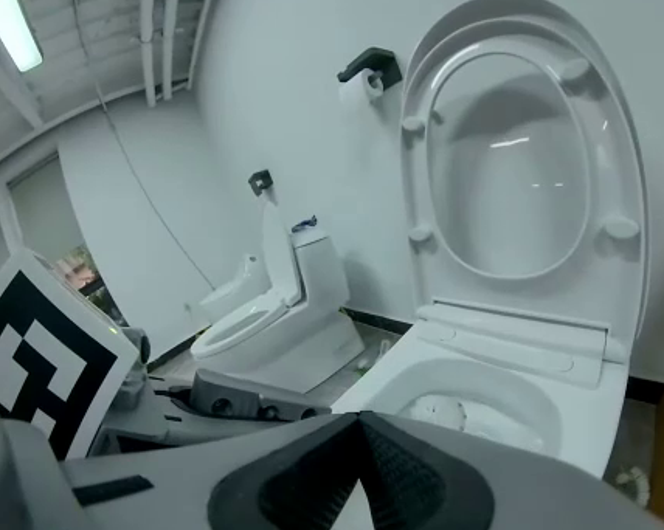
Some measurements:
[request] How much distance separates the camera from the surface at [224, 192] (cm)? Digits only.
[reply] 250.9
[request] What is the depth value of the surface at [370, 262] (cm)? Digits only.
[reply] 111.0
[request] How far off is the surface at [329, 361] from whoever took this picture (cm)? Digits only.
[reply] 106.1
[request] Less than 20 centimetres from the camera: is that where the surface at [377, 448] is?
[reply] Yes.
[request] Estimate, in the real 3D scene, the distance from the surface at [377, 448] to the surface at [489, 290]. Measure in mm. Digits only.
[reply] 348
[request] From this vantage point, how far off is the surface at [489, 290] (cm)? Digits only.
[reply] 32.8
